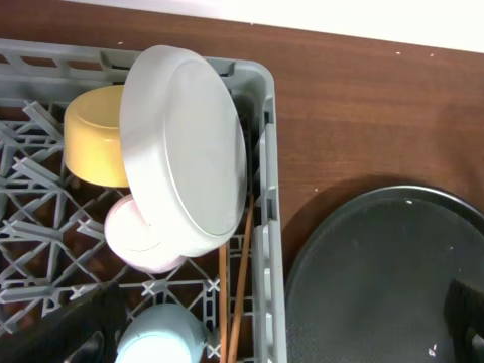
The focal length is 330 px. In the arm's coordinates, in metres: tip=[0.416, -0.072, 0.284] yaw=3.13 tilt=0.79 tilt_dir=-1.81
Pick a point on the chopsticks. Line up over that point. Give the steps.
Chopsticks: at (239, 293)
Spot straight below the gripper: (229, 288)
Gap right in the image ≈ 0.011 m
Gap up in the image ≈ -0.006 m
Image right, in the arm's axes = (cos(yaw), sin(yaw)) = (cos(3.13), sin(3.13)) = (-1.000, 0.012)
Image up, in the arm's axes = (-sin(yaw), cos(yaw)) = (-0.012, -1.000)
Move = gap right * image right + gap up * image up = 0.011 * (-1.000, 0.012) + (-0.006) * (-0.012, -1.000) = (-0.011, 0.006) m
New position = tip + move = (0.416, -0.072) + (-0.011, 0.006) = (0.405, -0.066) m
Length of the move = sqrt((-0.011)^2 + 0.006^2) = 0.013 m
Lined up before moving (within 0.02 m)? 0.013 < 0.02, so yes
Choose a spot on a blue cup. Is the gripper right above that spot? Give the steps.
Blue cup: at (160, 338)
Spot straight below the gripper: (229, 288)
Gap right in the image ≈ -0.055 m
Gap up in the image ≈ -0.037 m
Image right, in the arm's axes = (cos(yaw), sin(yaw)) = (cos(3.13), sin(3.13)) = (-1.000, 0.012)
Image up, in the arm's axes = (-sin(yaw), cos(yaw)) = (-0.012, -1.000)
Move = gap right * image right + gap up * image up = -0.055 * (-1.000, 0.012) + (-0.037) * (-0.012, -1.000) = (0.055, 0.036) m
New position = tip + move = (0.416, -0.072) + (0.055, 0.036) = (0.471, -0.036) m
Length of the move = sqrt(0.055^2 + 0.036^2) = 0.066 m
Lined up (within 0.02 m)? 0.066 >= 0.02, so no
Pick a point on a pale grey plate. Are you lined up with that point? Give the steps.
Pale grey plate: at (187, 151)
Spot straight below the gripper: (229, 288)
Gap right in the image ≈ -0.044 m
Gap up in the image ≈ 0.096 m
Image right, in the arm's axes = (cos(yaw), sin(yaw)) = (cos(3.13), sin(3.13)) = (-1.000, 0.012)
Image up, in the arm's axes = (-sin(yaw), cos(yaw)) = (-0.012, -1.000)
Move = gap right * image right + gap up * image up = -0.044 * (-1.000, 0.012) + 0.096 * (-0.012, -1.000) = (0.043, -0.097) m
New position = tip + move = (0.416, -0.072) + (0.043, -0.097) = (0.459, -0.169) m
Length of the move = sqrt(0.043^2 + (-0.097)^2) = 0.106 m
Lined up (within 0.02 m)? 0.106 >= 0.02, so no
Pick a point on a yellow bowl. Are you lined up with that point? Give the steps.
Yellow bowl: at (93, 136)
Spot straight below the gripper: (229, 288)
Gap right in the image ≈ -0.124 m
Gap up in the image ≈ 0.120 m
Image right, in the arm's axes = (cos(yaw), sin(yaw)) = (cos(3.13), sin(3.13)) = (-1.000, 0.012)
Image up, in the arm's axes = (-sin(yaw), cos(yaw)) = (-0.012, -1.000)
Move = gap right * image right + gap up * image up = -0.124 * (-1.000, 0.012) + 0.120 * (-0.012, -1.000) = (0.123, -0.121) m
New position = tip + move = (0.416, -0.072) + (0.123, -0.121) = (0.539, -0.193) m
Length of the move = sqrt(0.123^2 + (-0.121)^2) = 0.173 m
Lined up (within 0.02 m)? 0.173 >= 0.02, so no
